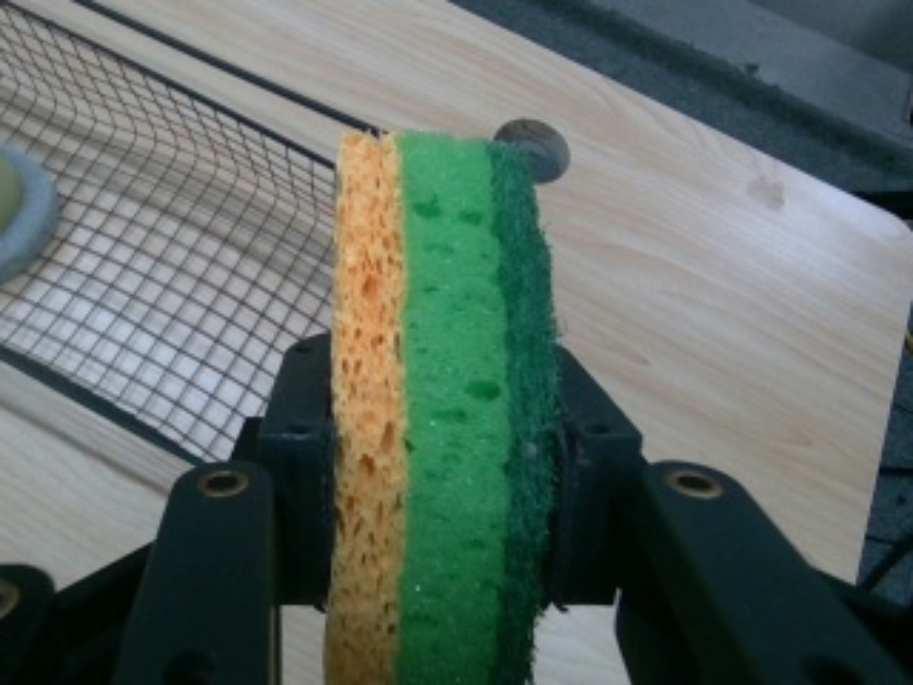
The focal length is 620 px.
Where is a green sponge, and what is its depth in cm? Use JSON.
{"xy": [466, 415], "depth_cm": 7.3}
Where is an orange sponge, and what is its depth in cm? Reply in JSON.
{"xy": [363, 415], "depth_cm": 7.6}
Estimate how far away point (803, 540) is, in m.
0.318
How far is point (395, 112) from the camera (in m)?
0.390
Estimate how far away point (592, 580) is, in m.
0.077
